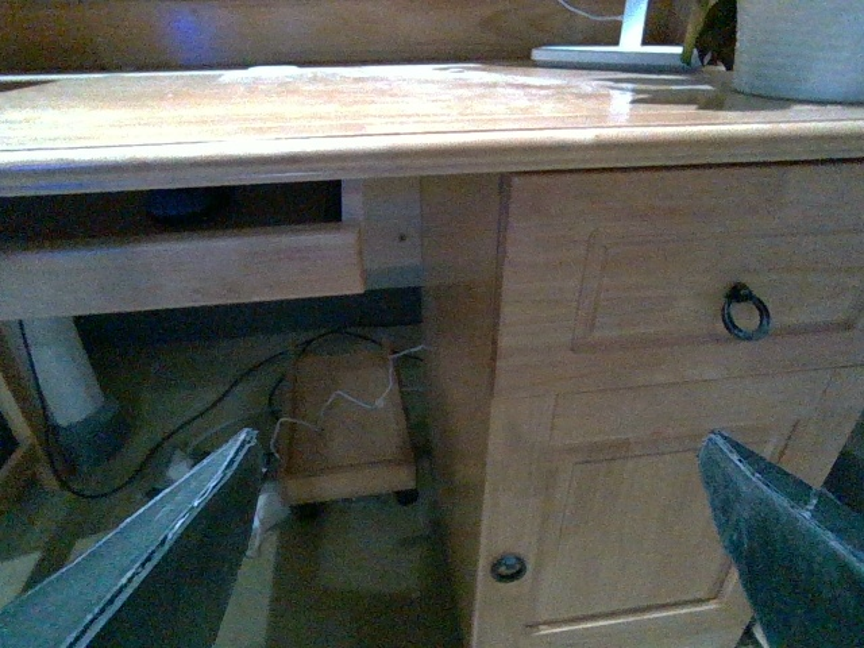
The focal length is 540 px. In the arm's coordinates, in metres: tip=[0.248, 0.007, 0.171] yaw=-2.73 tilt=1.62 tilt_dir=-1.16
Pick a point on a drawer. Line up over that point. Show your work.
Drawer: pixel (623, 263)
Going straight down, the gripper lands at: (474, 470)
Offset right in the picture ≈ 0.133 m
Offset up in the picture ≈ 0.299 m
Picture right, in the arm's axes = (cos(yaw), sin(yaw)) = (cos(-2.73), sin(-2.73)) = (-0.916, -0.400)
Picture up, in the arm's axes = (-sin(yaw), cos(yaw)) = (0.400, -0.916)
Move = offset right · picture right + offset up · picture up = 0.133 · (-0.916, -0.400) + 0.299 · (0.400, -0.916) = (-0.002, -0.327) m
New position = tip + move = (0.248, 0.007) + (-0.002, -0.327) = (0.246, -0.320) m
Distance to move = √((-0.002)² + (-0.327)²) = 0.327 m
Lined up already (within 0.02 m)? 0.327 ≥ 0.02, so no
